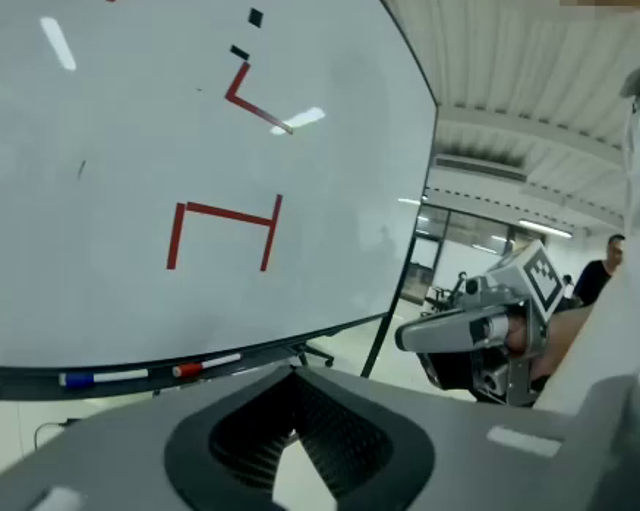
Prompt: Give an estimate of the distance between the surface at <116, 347> and the surface at <381, 182>.
Response: Just about 62.9 centimetres.

Prompt: Looking at this photo, what's the depth of the surface at <255, 226>?
Response: Its depth is about 31.2 centimetres.

Prompt: I need to know: is the surface at <151, 128> over 40 centimetres from the camera?
Response: no

Prompt: What's the depth of the surface at <341, 290> in this frame?
Response: Close to 55.1 centimetres.

Prompt: If I drew a straight line from the surface at <255, 226> to the surface at <341, 290>, how long would it be?
Response: About 31.1 centimetres apart.

